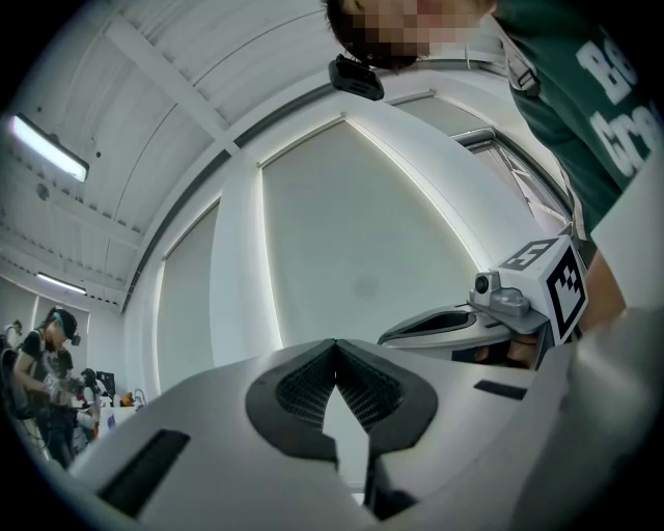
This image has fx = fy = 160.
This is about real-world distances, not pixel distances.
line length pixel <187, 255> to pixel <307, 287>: 1401mm
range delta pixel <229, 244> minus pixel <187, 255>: -524mm
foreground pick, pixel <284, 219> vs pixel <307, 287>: pixel <307, 287>
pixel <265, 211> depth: 863mm
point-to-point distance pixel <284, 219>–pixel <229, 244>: 296mm
